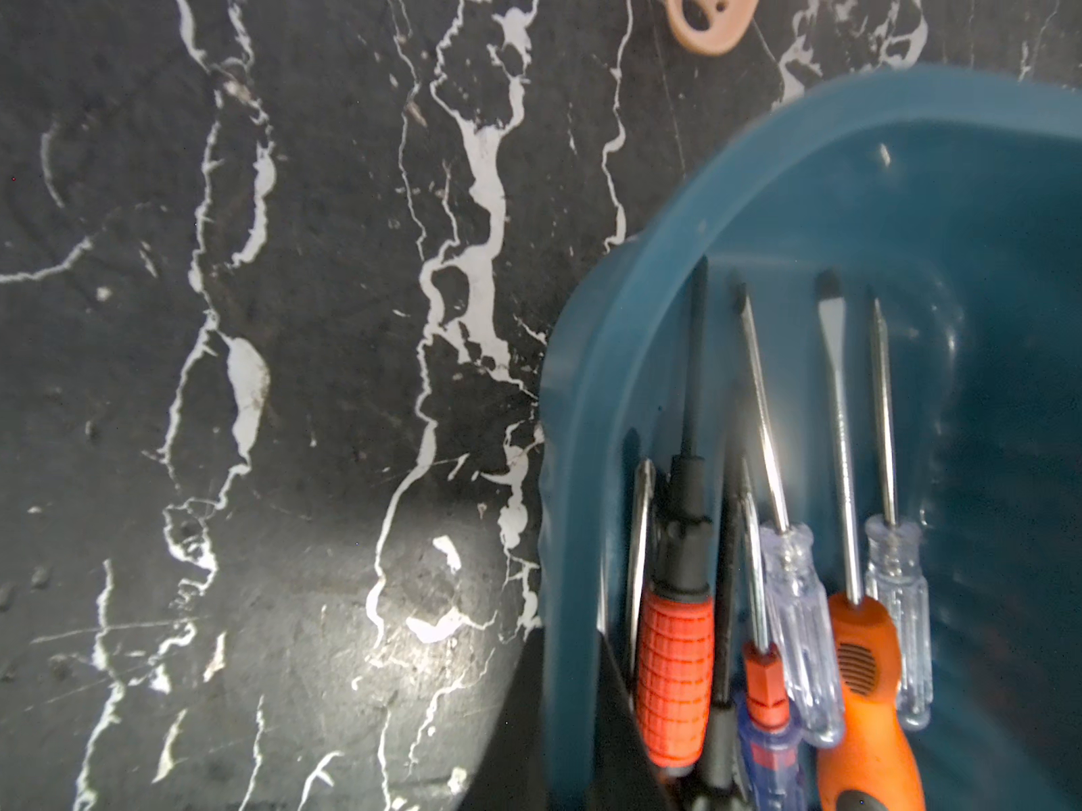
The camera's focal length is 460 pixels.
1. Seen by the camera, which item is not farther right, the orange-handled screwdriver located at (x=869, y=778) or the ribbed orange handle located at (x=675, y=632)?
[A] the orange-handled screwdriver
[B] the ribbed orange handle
[B] the ribbed orange handle
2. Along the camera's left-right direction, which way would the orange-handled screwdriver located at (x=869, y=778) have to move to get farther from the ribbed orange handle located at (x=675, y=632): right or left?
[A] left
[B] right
[B] right
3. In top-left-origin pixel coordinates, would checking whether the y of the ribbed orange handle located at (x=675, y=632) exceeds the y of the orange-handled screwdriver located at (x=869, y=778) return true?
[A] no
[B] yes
[A] no
